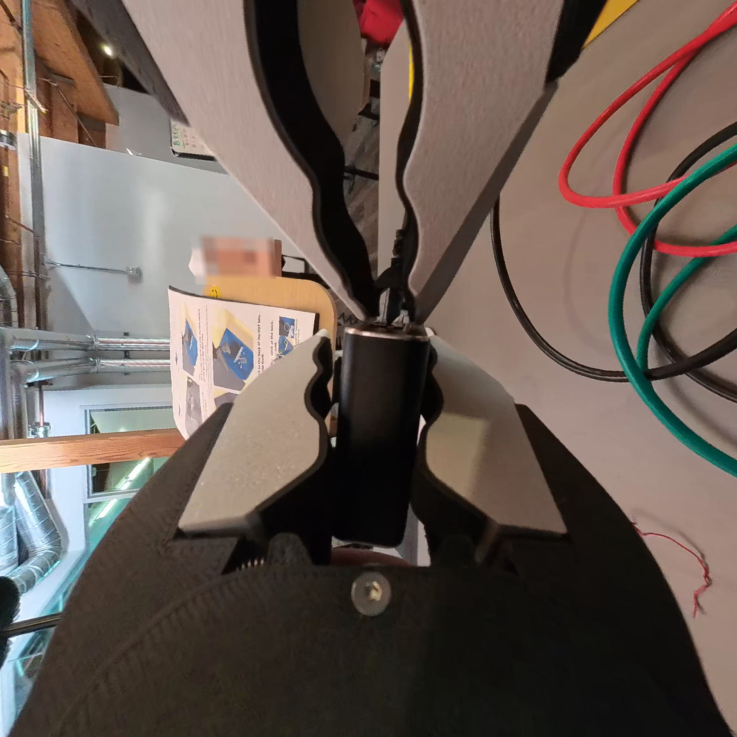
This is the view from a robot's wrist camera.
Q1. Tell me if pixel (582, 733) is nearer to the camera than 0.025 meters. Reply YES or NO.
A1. NO.

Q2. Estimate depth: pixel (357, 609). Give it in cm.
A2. Approximately 4.8 centimeters.

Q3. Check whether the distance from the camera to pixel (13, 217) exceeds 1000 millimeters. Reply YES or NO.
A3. YES.

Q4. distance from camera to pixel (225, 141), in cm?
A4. 6.2 centimeters, roughly.

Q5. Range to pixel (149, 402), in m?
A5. About 3.536 meters.

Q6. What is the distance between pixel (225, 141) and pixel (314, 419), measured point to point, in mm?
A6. The distance is about 63 millimeters.

